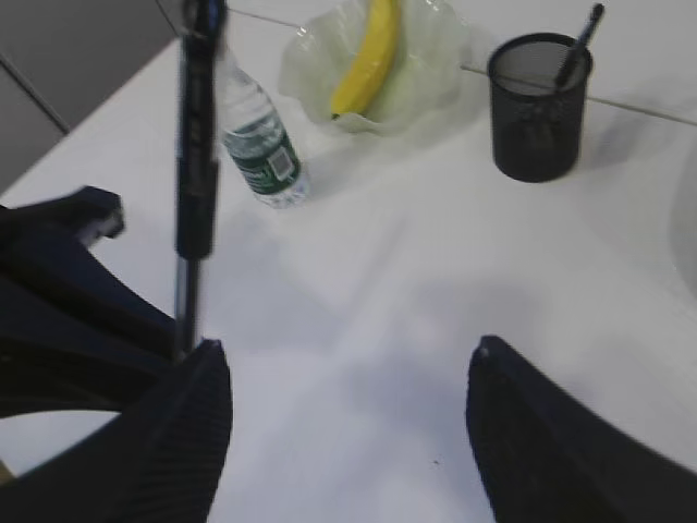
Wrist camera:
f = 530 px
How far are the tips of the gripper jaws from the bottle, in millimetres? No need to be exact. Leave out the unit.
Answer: 407
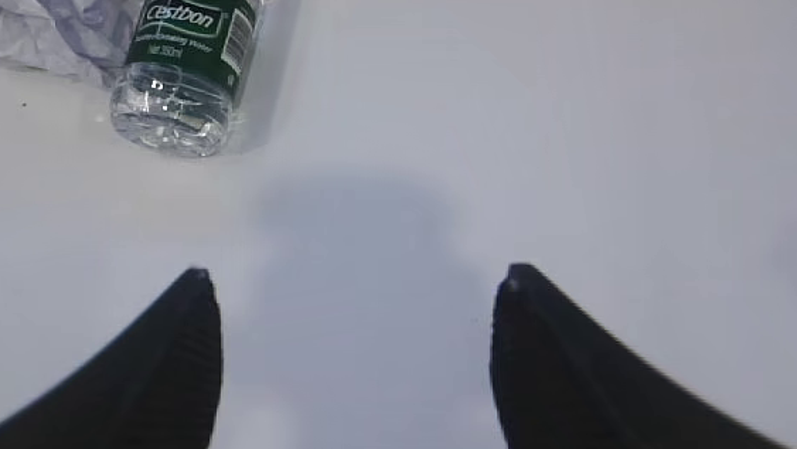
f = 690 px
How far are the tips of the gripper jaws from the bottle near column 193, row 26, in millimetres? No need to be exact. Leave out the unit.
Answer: 258
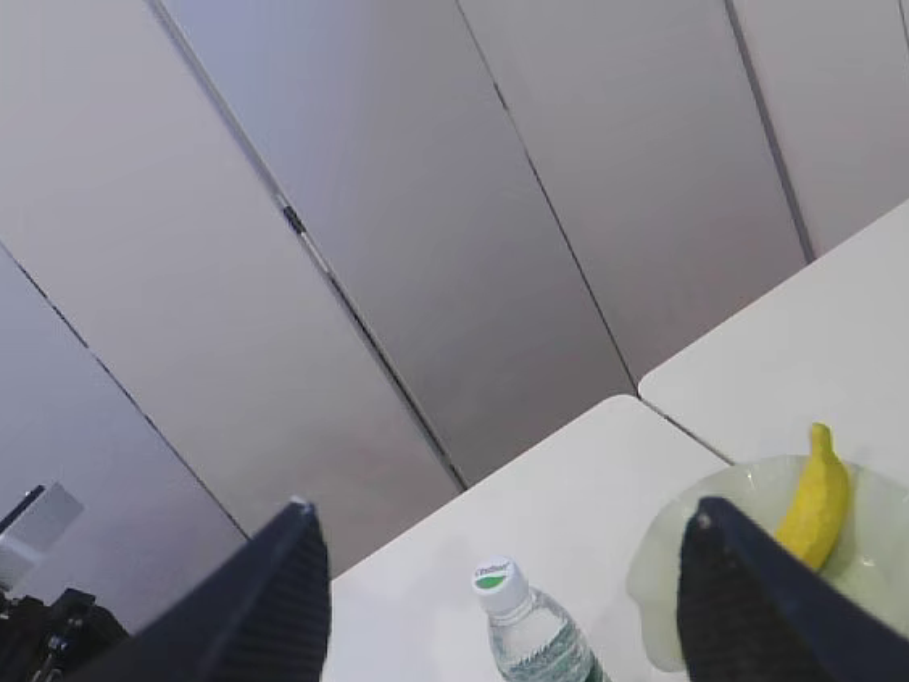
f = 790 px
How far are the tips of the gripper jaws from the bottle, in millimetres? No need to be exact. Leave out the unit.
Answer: 439
